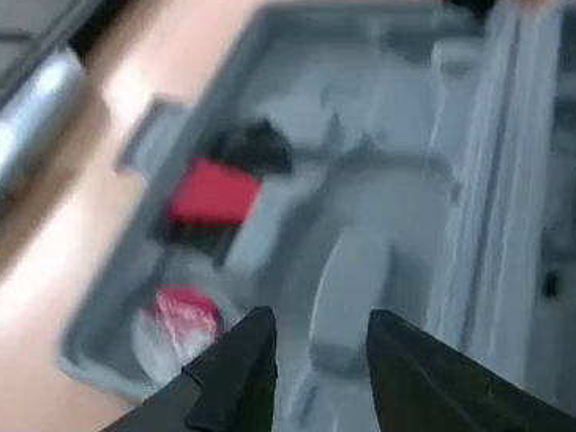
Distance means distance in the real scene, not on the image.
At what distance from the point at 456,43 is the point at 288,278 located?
12.3 centimetres

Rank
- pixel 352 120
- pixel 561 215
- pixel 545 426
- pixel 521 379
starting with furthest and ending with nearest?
pixel 352 120 > pixel 561 215 > pixel 521 379 > pixel 545 426

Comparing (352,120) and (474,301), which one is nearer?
(474,301)

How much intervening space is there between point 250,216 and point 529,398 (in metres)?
0.132

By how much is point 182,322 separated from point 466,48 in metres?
0.158

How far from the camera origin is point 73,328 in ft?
0.554

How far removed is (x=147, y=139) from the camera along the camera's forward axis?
238 millimetres

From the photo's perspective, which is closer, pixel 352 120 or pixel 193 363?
pixel 193 363

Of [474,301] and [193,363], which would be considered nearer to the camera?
[193,363]

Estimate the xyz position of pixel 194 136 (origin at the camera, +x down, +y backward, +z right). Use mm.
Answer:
(-33, -215, -39)

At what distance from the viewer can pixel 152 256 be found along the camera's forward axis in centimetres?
19.1

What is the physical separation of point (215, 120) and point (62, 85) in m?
0.100

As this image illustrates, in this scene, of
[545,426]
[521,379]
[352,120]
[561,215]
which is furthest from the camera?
[352,120]

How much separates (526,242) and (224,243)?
0.100 metres

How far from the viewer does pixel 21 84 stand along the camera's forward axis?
10.50 inches

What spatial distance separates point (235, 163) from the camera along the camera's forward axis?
208 mm

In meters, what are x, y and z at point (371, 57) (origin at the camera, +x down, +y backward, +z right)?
(-0.072, -0.237, 0.038)

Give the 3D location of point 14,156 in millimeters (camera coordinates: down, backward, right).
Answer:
(-28, -240, -130)

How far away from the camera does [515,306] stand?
14.0 centimetres

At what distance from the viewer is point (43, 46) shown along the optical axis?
0.947ft

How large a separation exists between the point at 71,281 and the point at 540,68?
0.195 m

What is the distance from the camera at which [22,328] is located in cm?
19.6

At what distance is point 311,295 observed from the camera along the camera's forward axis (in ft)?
0.571
